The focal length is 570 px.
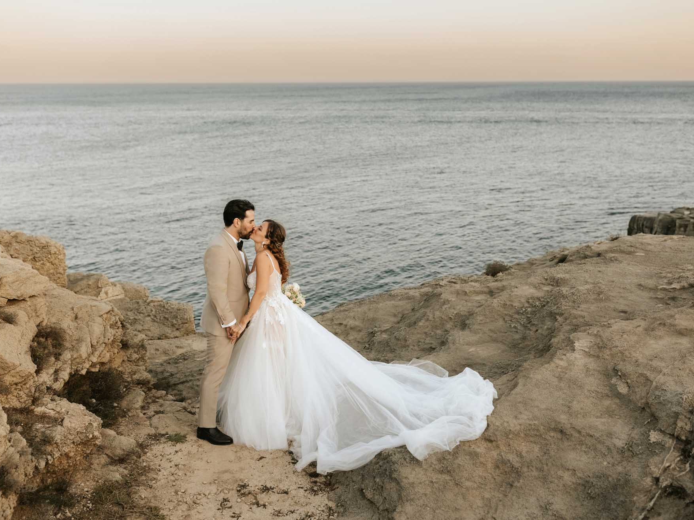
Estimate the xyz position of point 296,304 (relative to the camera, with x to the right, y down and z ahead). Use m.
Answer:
(-0.71, 0.63, 8.01)

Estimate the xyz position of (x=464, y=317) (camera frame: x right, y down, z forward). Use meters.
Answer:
(2.05, 1.01, 10.05)

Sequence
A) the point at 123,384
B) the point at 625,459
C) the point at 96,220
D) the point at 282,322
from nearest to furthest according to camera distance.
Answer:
the point at 625,459, the point at 282,322, the point at 123,384, the point at 96,220

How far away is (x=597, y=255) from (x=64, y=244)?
88.4 ft

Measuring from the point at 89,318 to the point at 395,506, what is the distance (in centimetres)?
533

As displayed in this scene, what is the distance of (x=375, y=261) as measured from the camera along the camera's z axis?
27.9 m

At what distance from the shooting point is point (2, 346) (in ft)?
21.7

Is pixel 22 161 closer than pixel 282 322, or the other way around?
pixel 282 322

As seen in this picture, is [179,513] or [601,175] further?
[601,175]

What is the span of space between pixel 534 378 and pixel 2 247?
27.7ft

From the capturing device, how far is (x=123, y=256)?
94.3 ft

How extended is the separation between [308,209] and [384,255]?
35.8 feet

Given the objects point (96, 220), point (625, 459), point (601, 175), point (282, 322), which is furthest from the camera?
point (601, 175)

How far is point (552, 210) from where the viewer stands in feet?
122

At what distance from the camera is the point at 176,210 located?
37601mm

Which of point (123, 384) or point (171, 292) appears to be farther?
point (171, 292)

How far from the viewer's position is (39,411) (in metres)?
6.68

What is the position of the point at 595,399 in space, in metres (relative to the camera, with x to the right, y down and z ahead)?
(2.83, 1.59, 6.56)

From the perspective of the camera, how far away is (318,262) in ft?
92.2

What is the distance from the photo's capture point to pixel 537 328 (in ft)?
29.1

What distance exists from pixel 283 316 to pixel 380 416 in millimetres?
1810

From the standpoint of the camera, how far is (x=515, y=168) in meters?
53.7

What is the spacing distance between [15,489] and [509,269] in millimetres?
11653
